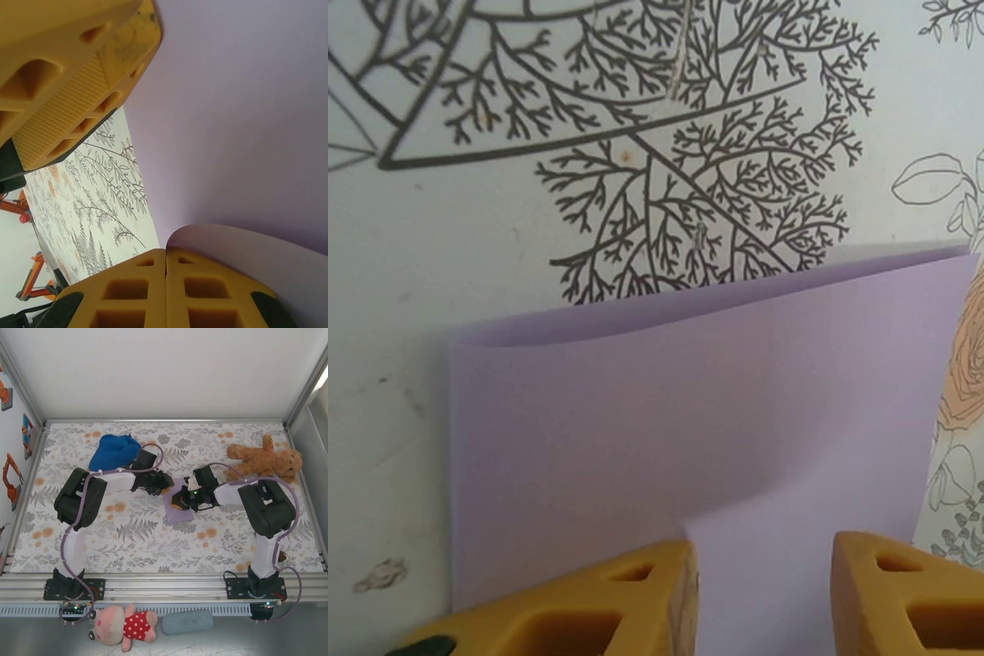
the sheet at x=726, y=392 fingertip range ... 3 cm
